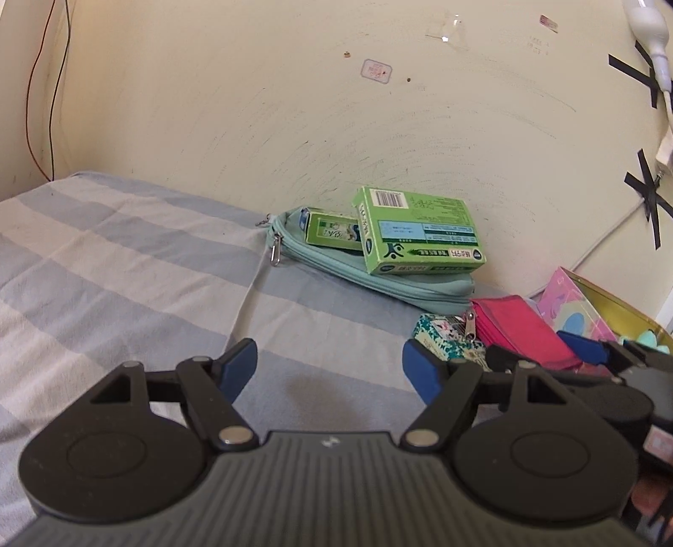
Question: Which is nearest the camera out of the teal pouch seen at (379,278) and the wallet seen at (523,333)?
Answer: the wallet

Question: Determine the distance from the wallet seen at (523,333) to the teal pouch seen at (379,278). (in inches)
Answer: 5.2 in

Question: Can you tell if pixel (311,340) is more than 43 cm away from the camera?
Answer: no

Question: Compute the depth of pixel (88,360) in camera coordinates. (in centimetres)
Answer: 13.1 cm

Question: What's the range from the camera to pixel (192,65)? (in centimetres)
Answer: 30.5 cm

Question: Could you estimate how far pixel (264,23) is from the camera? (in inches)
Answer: 11.0 in

